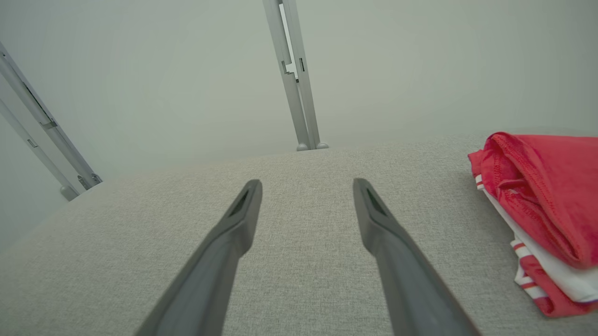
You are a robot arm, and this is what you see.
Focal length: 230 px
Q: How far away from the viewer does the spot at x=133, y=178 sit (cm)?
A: 52.9 centimeters
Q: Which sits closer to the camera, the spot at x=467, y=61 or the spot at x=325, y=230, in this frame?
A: the spot at x=325, y=230
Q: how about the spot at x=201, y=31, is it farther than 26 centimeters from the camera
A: yep
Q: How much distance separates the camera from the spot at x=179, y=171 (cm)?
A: 50.2 centimeters
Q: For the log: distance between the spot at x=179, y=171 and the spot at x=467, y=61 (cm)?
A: 74.1 centimeters
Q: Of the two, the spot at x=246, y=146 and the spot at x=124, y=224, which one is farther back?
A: the spot at x=246, y=146
